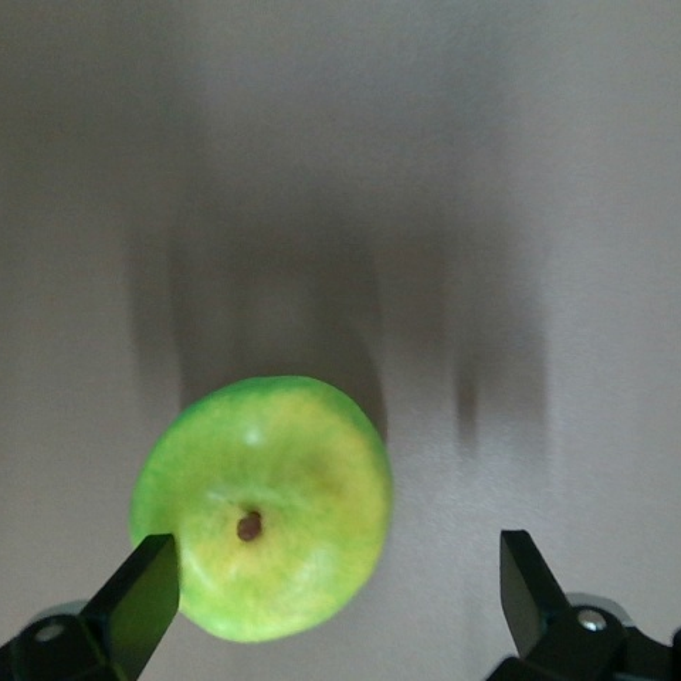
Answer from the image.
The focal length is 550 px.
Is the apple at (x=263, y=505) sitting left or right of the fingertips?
left
